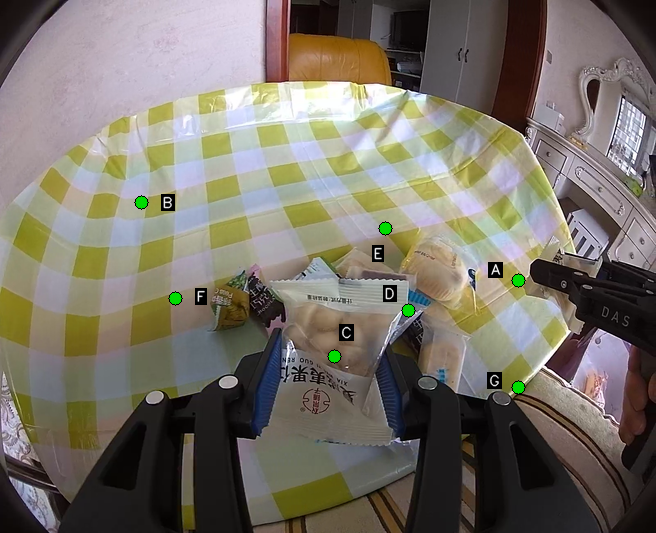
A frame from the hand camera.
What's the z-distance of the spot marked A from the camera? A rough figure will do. Approx. 29 centimetres.
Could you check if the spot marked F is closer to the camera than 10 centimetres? Nope.
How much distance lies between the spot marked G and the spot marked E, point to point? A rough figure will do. Approx. 27 centimetres.
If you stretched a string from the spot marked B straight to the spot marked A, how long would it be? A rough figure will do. Approx. 61 centimetres.
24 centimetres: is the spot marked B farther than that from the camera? Yep.
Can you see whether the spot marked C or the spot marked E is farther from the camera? The spot marked E.
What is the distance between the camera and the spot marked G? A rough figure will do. Approx. 19 centimetres.
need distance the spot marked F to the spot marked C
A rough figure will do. Approx. 23 centimetres.
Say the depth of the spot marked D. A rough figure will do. Approx. 20 centimetres.
